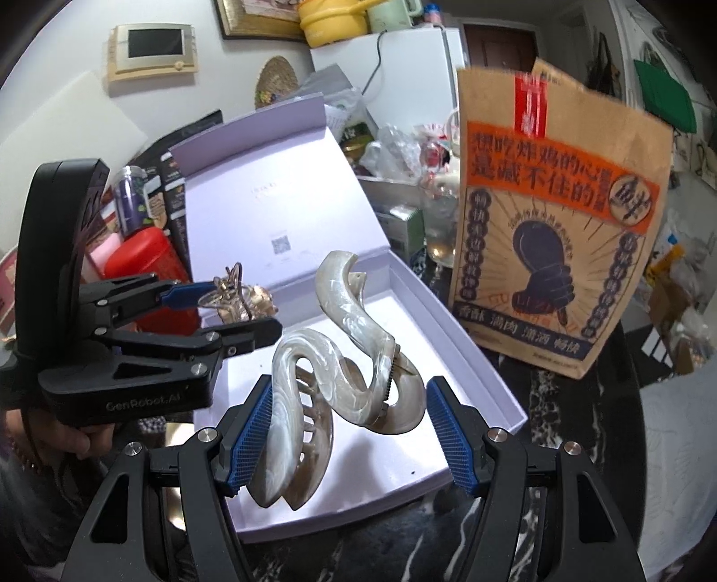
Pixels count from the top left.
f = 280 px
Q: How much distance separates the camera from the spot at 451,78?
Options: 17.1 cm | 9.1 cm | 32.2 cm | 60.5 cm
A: 60.5 cm
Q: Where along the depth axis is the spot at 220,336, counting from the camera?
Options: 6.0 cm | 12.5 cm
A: 12.5 cm
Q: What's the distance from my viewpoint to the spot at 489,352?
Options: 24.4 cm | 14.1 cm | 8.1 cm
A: 24.4 cm
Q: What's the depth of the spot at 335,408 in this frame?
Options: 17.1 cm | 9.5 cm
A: 9.5 cm
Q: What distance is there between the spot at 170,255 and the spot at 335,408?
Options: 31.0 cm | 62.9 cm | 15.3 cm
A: 31.0 cm
